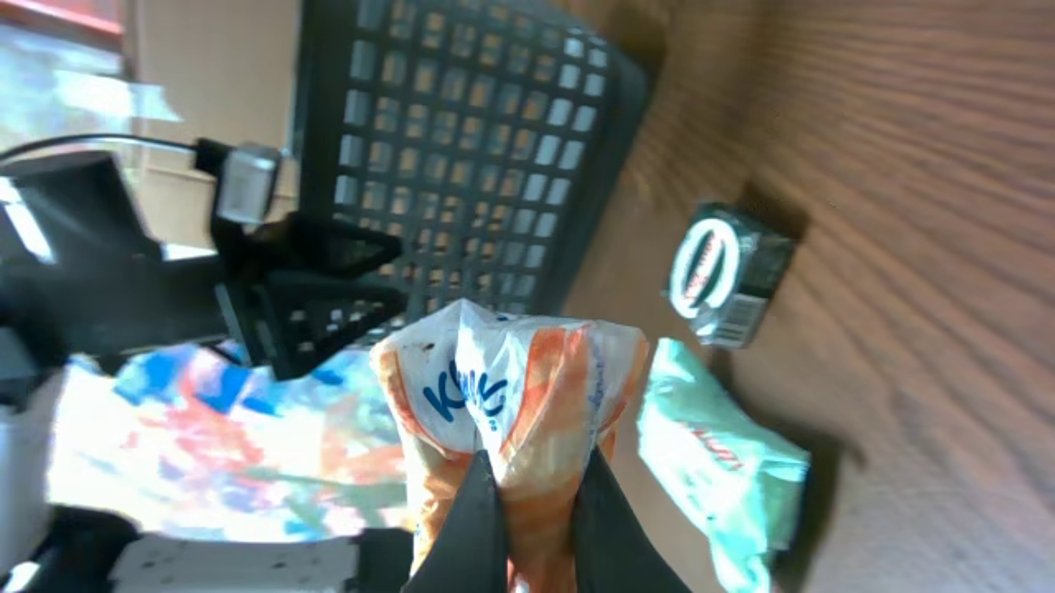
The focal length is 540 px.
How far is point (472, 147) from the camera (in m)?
0.449
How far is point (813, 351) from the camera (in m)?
0.239
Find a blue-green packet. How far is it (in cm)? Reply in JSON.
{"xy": [727, 466], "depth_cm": 23.1}
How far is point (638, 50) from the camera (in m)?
0.499
